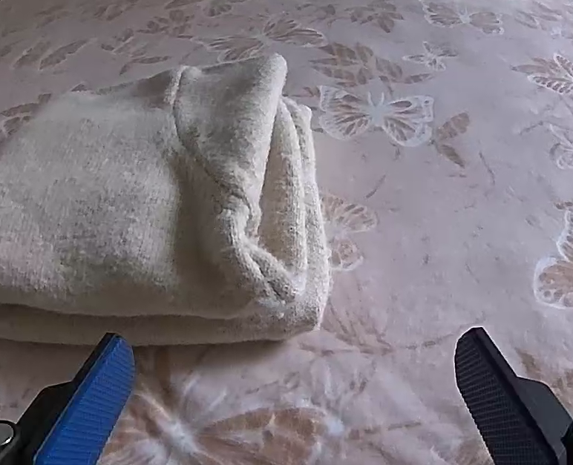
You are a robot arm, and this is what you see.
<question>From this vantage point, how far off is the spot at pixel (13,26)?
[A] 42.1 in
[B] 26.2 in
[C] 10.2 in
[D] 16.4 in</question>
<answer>[B]</answer>
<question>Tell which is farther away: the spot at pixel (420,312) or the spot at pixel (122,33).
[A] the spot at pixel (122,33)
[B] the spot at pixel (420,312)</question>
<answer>[A]</answer>
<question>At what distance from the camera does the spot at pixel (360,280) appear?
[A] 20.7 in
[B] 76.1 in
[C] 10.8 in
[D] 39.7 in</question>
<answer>[C]</answer>
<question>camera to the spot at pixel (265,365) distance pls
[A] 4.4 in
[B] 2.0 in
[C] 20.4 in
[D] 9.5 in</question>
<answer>[D]</answer>
